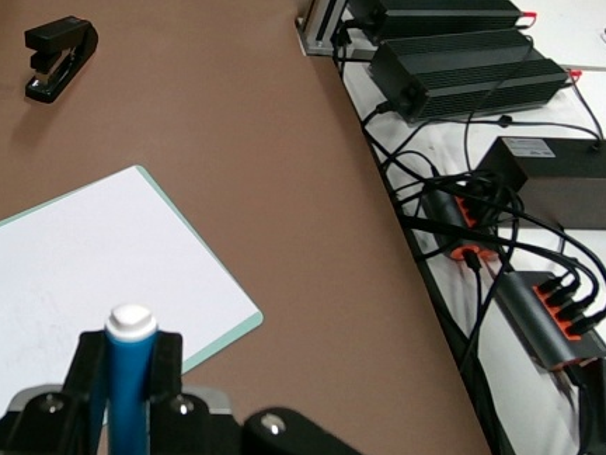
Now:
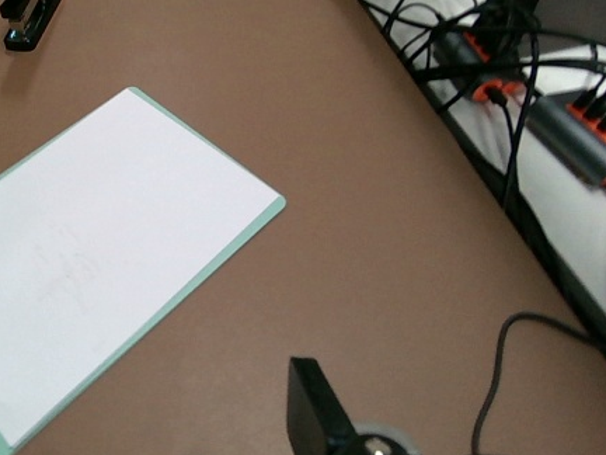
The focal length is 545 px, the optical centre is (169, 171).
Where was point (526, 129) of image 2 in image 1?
[494, 300]
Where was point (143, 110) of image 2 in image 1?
[145, 192]
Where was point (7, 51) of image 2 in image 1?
[26, 97]
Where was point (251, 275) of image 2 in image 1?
[217, 387]
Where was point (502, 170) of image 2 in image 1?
[466, 333]
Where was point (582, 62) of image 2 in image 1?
[553, 254]
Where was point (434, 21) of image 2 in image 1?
[428, 174]
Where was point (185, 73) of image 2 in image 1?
[192, 165]
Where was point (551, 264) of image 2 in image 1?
[495, 439]
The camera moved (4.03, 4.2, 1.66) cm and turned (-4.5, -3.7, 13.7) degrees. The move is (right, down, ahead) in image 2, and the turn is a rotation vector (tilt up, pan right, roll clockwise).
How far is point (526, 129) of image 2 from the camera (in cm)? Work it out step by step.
Same point in image 1: (494, 300)
Lens distortion: small
Without the rotation = (494, 300) rotated by (4.5, 3.7, -13.7) degrees = (557, 173)
Parallax in y = 173 − 129 = 44 px
Pixels from centre = 173 − 171 = 2 px
Depth = (focal length × move down − pixels from centre × move ahead) / parallax = (545 × 4.2 − 2 × 1.66) / 44 = (2289 − 3.32) / 44 = 2285.68 / 44 = 51.9 cm
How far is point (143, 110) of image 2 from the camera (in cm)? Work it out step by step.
Same point in image 1: (145, 192)
Lens distortion: small
Without the rotation = (145, 192) rotated by (4.5, 3.7, -13.7) degrees = (180, 150)
Parallax in y = 150 − 110 = 40 px
Pixels from centre = 150 − 171 = -21 px
Depth = (focal length × move down − pixels from centre × move ahead) / parallax = (545 × 4.2 − (-21) × 1.66) / 40 = (2289 − (-34.86)) / 40 = 2323.86 / 40 = 58.1 cm
